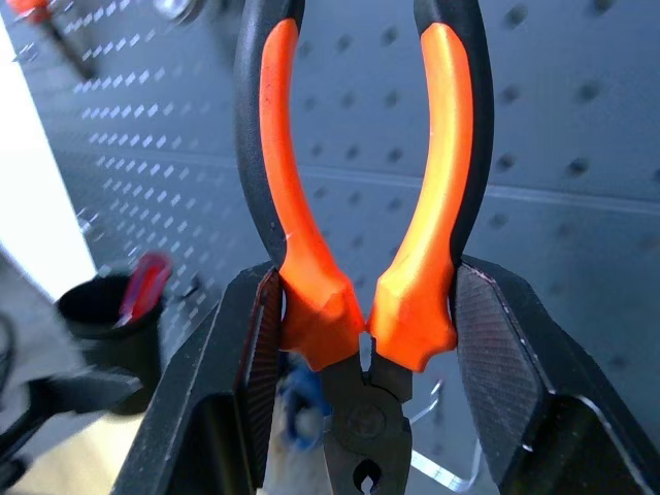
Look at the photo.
the handles seen at (410,273) z distance from camera: 8.8cm.
point (562,298) depth from viewpoint: 16.8cm.
point (47,130) depth value: 50.9cm.
point (364,24) depth value: 17.9cm.
point (320,319) distance from viewpoint: 8.9cm.
